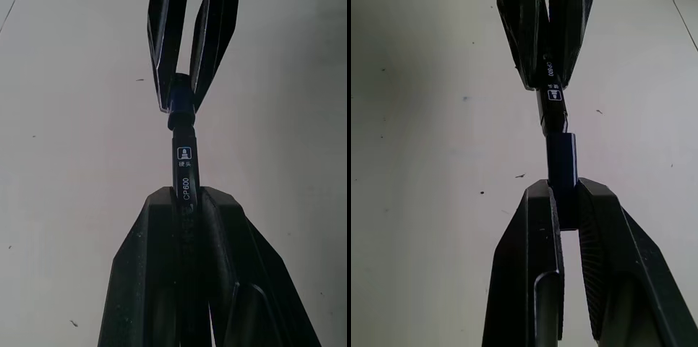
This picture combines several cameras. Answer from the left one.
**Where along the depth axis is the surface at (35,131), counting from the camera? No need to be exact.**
0.21 m or so.

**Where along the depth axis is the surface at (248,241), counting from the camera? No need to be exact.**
0.07 m or so.

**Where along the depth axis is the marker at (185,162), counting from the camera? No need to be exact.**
0.10 m or so.

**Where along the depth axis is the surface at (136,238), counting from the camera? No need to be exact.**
0.07 m or so.

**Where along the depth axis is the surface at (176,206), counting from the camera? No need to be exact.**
0.09 m or so.

